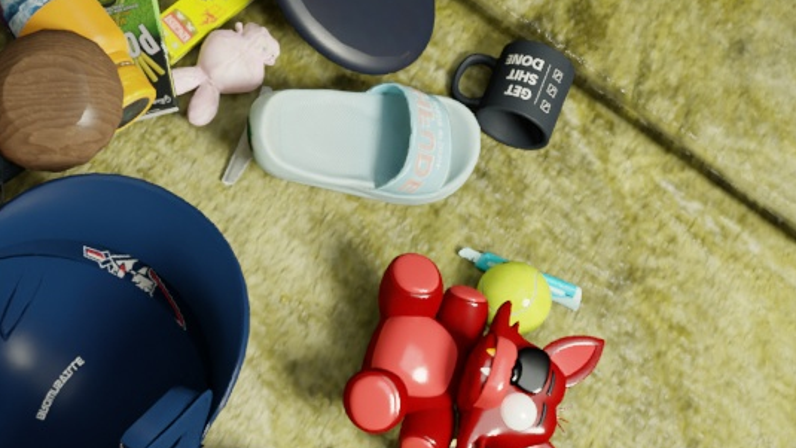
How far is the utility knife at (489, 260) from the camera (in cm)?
124.5
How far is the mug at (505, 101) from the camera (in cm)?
128.2
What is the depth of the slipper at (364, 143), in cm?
119.9
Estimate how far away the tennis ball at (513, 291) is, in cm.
120.7
